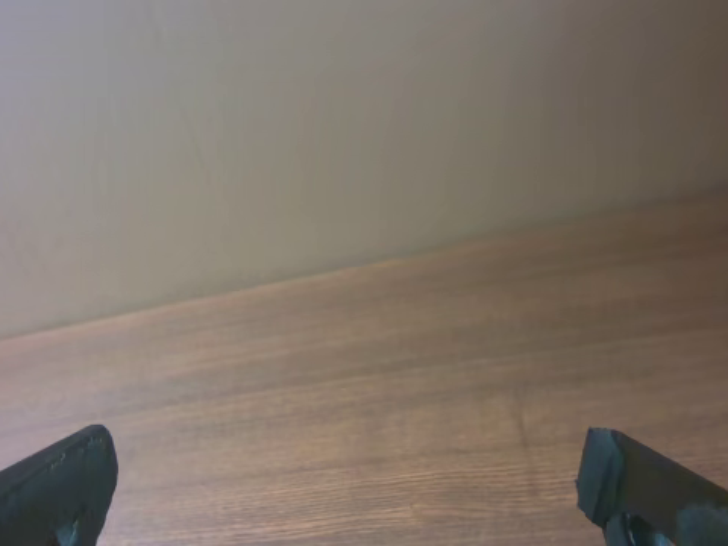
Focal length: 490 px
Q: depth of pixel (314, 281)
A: Around 0.627 meters.
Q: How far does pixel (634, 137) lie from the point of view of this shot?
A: Around 0.572 meters.
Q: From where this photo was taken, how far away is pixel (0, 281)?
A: Around 0.681 meters.
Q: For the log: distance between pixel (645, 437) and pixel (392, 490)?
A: Around 0.160 meters.
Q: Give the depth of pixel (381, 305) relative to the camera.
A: Around 0.530 meters.
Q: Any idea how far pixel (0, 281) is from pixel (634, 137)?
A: Around 0.853 meters.
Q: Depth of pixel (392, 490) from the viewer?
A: Around 0.314 meters.
